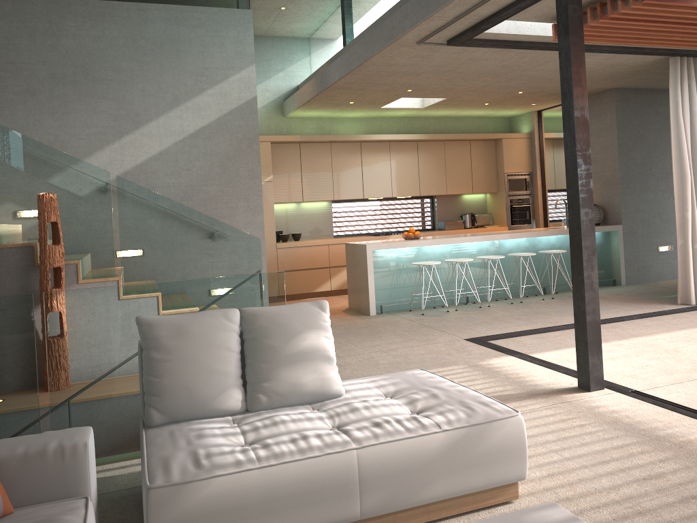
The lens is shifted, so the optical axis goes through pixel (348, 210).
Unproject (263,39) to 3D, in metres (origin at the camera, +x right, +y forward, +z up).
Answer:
(-1.41, 9.90, 2.83)

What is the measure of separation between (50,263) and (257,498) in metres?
3.46

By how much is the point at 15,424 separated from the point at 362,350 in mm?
3172

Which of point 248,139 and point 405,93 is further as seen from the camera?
point 405,93

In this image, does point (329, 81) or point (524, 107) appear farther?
point (524, 107)

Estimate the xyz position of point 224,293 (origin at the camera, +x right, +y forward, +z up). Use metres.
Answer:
(-0.74, 3.56, -0.49)

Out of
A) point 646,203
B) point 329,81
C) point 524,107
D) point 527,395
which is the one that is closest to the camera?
point 527,395

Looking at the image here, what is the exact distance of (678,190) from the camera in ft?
23.4

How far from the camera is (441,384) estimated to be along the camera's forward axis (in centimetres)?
311

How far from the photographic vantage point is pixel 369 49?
6.40m

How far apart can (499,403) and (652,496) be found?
0.74 meters

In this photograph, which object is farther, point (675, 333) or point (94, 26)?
point (94, 26)

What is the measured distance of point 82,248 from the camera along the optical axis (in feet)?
17.2

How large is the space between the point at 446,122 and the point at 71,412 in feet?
29.1

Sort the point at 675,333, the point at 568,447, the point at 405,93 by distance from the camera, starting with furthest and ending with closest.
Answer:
the point at 405,93 → the point at 675,333 → the point at 568,447

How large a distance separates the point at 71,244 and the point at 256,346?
9.93 feet

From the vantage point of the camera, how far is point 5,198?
505 centimetres

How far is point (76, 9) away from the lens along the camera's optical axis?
256 inches

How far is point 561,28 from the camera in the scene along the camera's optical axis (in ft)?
13.7

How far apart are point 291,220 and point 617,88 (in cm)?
544

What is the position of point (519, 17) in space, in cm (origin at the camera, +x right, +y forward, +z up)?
(151, 532, 171)

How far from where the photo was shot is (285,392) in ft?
9.47

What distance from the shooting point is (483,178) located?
1082cm
